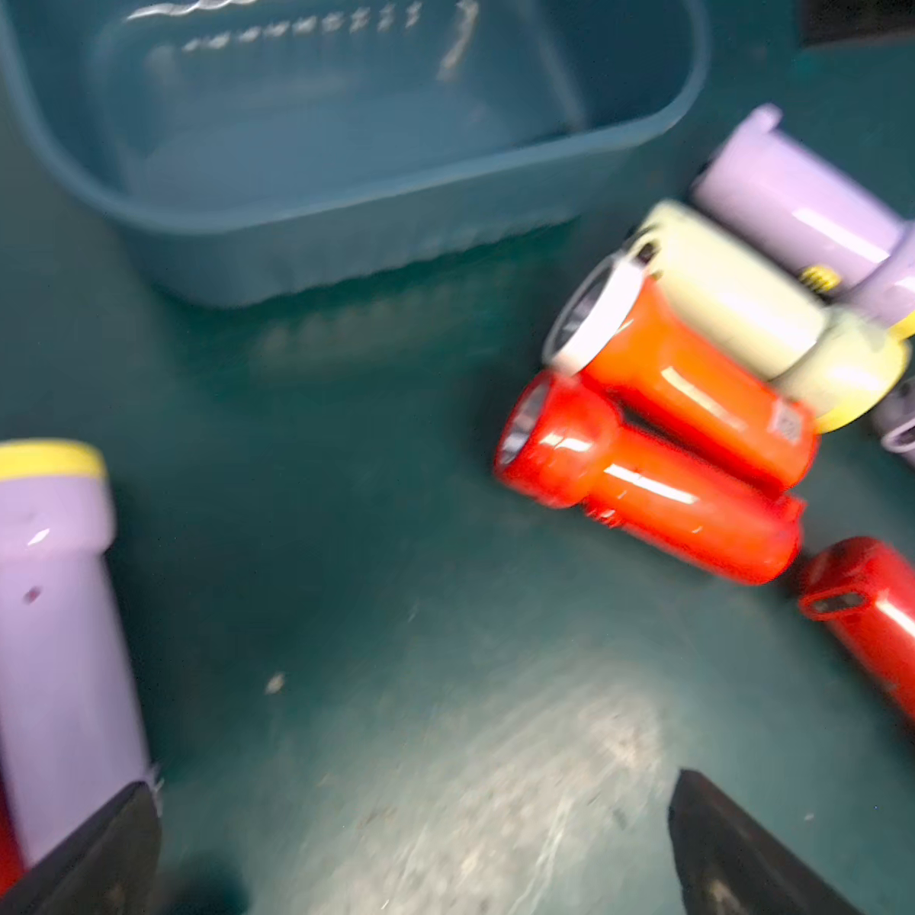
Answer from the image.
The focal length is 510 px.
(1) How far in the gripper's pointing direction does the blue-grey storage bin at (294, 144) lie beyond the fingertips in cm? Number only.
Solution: 20.6
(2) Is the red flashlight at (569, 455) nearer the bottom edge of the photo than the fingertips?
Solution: no
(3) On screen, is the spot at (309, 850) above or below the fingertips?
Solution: below
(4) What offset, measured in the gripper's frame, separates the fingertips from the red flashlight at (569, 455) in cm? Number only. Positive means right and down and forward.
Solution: (5.6, -1.1, 10.6)
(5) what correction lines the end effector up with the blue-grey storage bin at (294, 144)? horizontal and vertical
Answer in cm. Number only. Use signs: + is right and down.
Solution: (-5.3, -10.9)
